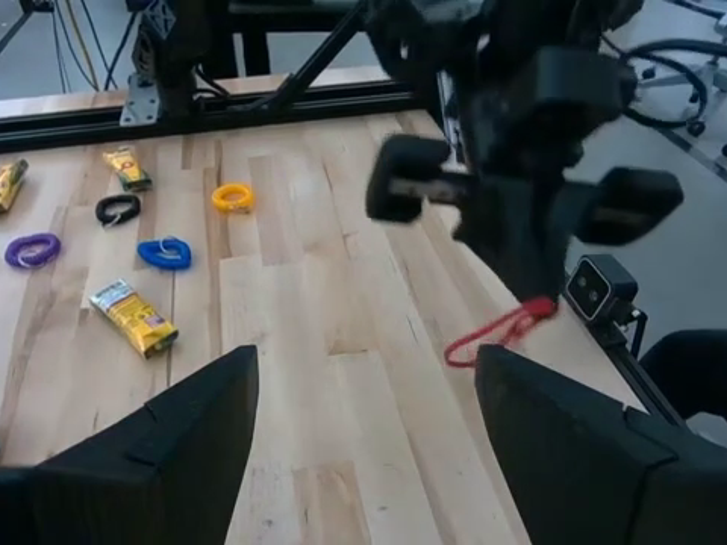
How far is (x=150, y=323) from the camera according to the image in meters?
0.401

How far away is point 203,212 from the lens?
1.792 ft

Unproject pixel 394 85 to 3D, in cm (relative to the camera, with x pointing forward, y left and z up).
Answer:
(75.2, -4.5, 28.4)

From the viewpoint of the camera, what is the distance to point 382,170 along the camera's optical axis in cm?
28.0

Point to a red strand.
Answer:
[500, 332]

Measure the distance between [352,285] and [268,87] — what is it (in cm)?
44.1

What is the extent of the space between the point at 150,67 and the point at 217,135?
0.118 meters

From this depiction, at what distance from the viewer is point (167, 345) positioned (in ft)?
1.334

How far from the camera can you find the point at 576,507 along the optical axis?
0.247 feet

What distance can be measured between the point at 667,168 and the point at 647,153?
130mm

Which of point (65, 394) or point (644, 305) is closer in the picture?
point (65, 394)

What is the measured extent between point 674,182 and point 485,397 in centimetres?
26.2

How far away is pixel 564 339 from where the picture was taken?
17.00 inches

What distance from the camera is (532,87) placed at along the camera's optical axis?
261 mm

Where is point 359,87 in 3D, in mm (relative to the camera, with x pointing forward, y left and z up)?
(754, 7, 284)

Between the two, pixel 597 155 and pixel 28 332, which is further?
pixel 597 155

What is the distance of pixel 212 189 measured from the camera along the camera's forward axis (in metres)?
0.579
